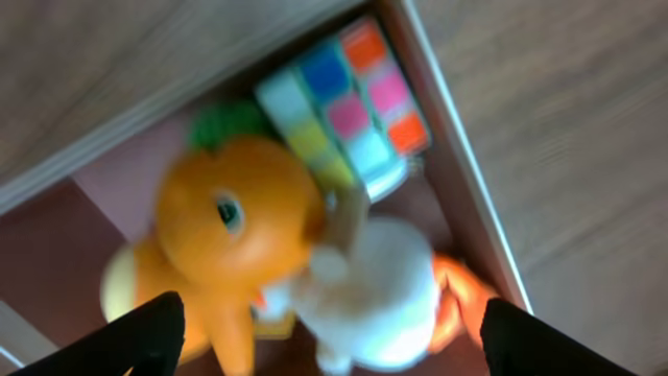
What distance lies between the orange toy near <240, 218> and the tips of the gripper? 4.1 centimetres.
